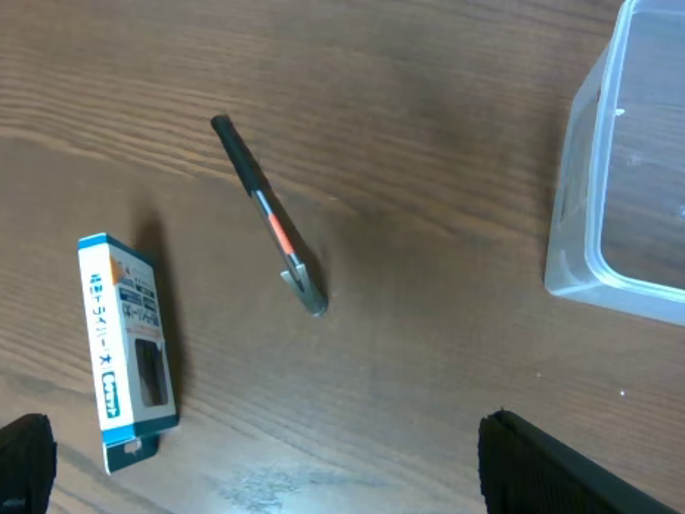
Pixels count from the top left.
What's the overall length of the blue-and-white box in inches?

6.0 inches

